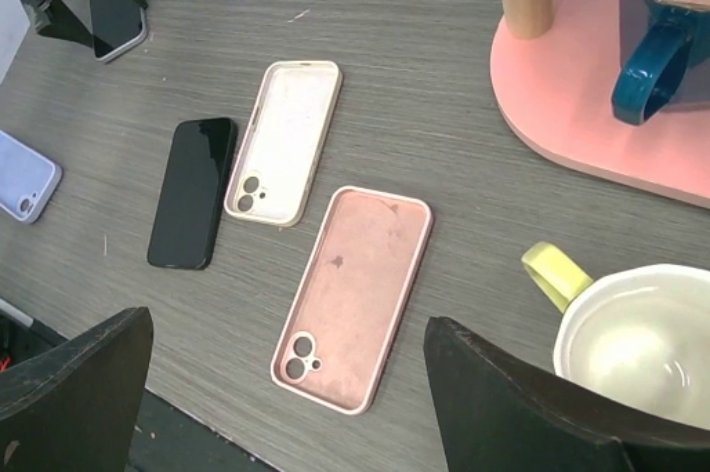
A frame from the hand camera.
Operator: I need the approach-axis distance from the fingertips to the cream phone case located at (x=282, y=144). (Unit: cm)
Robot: Approximately 30.6 cm
